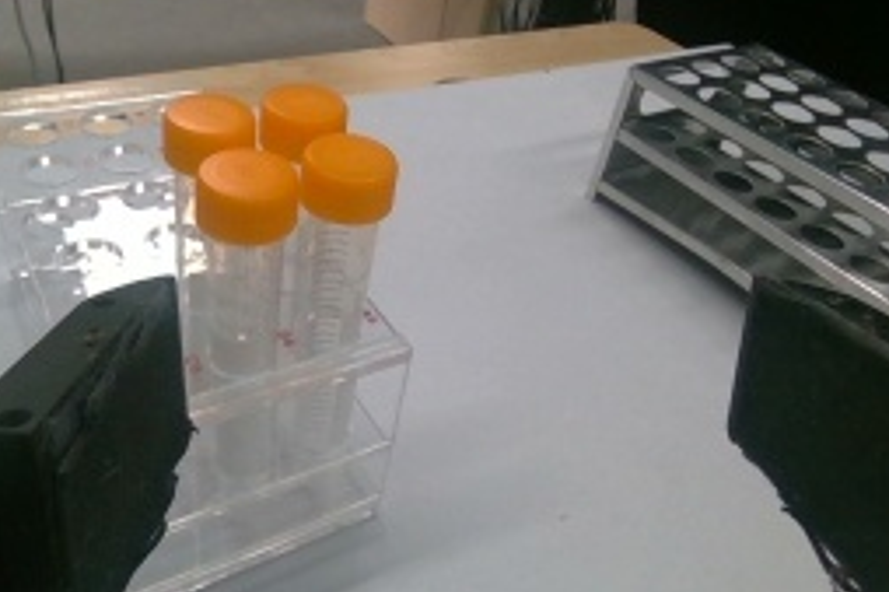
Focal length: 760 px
What's the camera's distance to the orange cap @ column 348, row 180 in cm? 15.8 centimeters
Distance of the orange-capped tube @ column 302, row 110 from the lens in cm? 17.6 centimeters
Edge to edge, how wide is the orange cap @ column 348, row 180 in cm? 1.9 centimeters
